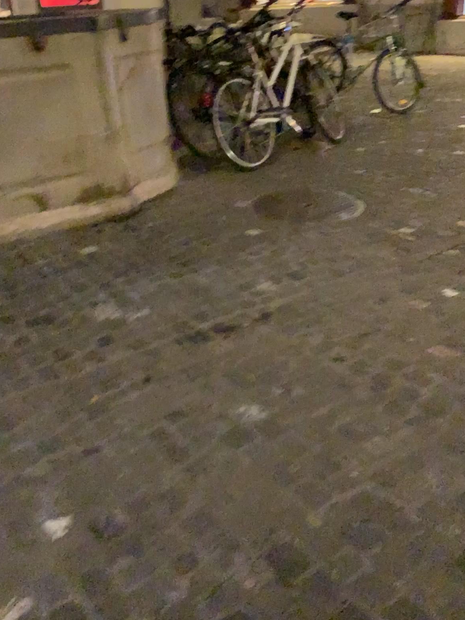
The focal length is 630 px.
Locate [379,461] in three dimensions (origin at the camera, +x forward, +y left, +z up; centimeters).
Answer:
(186, -43, -45)

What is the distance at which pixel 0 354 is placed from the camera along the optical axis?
8.28 ft

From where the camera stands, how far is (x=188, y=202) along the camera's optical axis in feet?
13.4

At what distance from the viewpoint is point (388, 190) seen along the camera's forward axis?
4.32 m

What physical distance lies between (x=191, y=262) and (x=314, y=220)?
3.09 feet

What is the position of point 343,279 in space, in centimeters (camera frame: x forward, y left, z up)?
(306, -54, 15)

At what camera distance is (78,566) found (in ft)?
5.12

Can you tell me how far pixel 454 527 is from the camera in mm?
1611

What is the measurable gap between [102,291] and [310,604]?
1897 mm

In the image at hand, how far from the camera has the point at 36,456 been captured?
196cm

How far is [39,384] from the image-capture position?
2.33 metres

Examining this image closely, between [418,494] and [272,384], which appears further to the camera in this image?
[272,384]

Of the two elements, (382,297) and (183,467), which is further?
(382,297)

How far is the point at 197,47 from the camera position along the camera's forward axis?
487cm

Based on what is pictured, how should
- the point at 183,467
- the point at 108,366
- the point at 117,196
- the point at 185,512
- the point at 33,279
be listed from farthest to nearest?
the point at 117,196 > the point at 33,279 > the point at 108,366 > the point at 183,467 > the point at 185,512

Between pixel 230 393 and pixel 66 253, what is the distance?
5.14 feet

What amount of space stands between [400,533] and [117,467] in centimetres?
83

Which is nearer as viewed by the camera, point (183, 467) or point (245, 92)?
point (183, 467)

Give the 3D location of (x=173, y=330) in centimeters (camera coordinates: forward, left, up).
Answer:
(265, 25, -9)

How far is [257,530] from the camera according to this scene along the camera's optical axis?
1638 millimetres

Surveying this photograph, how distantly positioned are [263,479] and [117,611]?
550 millimetres

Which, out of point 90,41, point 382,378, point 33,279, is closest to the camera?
point 382,378

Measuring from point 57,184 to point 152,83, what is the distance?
110 centimetres
